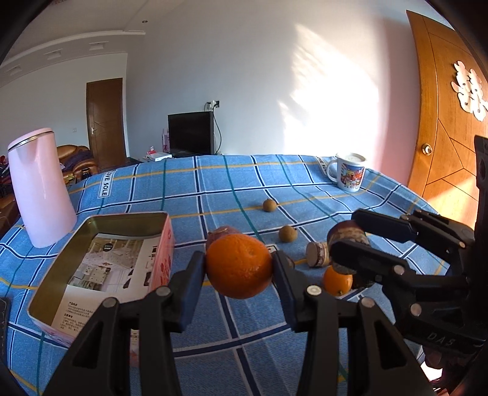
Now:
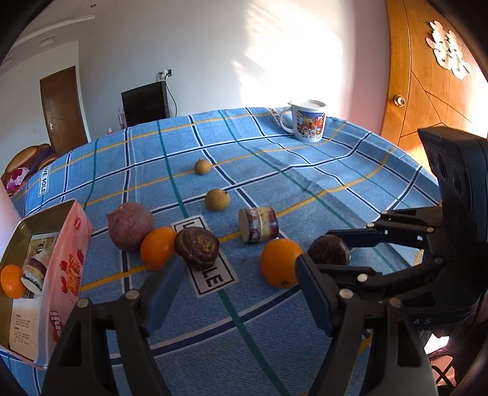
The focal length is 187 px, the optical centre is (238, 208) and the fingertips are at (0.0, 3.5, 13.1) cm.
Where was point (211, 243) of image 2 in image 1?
[291, 264]
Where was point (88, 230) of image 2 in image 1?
[173, 241]
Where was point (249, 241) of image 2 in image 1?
[314, 265]
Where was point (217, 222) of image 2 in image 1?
[288, 251]
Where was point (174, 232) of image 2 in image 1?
[266, 253]
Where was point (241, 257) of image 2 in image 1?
[308, 276]
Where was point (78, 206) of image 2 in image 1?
[169, 219]
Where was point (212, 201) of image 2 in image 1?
[286, 234]
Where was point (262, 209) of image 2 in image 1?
[325, 243]
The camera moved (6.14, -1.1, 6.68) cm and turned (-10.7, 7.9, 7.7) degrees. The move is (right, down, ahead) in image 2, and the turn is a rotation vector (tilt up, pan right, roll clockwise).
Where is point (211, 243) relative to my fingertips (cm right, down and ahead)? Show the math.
Match in image 1: (291, 264)
Lens distortion: too large to triangulate
Depth ≈ 15.7 cm
Right of the camera = (x - centre x) · depth / focal length = (211 - 238) · 15.7 / 187 = -2.3 cm
Down from the camera = (y - centre y) · depth / focal length = (243 - 208) · 15.7 / 187 = 2.9 cm
Offset = (right, down, depth) - fingertips = (-2.3, 2.9, 15.7) - (0.0, 3.5, 13.1) = (-2.3, -0.6, 2.6) cm
Would closing now pinch that exact spot? no
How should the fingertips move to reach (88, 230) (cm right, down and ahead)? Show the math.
Match in image 1: (173, 241)
Lens distortion: too large to triangulate
Depth ≈ 17.6 cm
Right of the camera ≈ -18.6 cm
Down from the camera ≈ 2.7 cm
Offset = (right, down, depth) - fingertips = (-18.6, 2.7, 17.6) - (0.0, 3.5, 13.1) = (-18.6, -0.8, 4.5) cm
Would closing now pinch that exact spot? no
